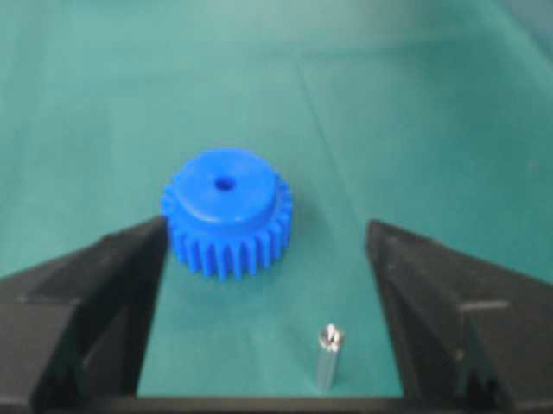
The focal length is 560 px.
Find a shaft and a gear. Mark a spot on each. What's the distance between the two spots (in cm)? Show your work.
Shaft: pixel (329, 354), depth ≈ 26.7 cm
Gear: pixel (225, 210), depth ≈ 31.3 cm
Gap across the image ≈ 8.7 cm
Depth gap = 31.3 - 26.7 = 4.6 cm
Distance = √(gap across the image² + depth gap²) = √(8.7² + 4.6²) = 9.8 cm
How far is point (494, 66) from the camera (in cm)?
47.6
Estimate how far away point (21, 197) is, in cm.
37.7
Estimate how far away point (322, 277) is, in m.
0.336
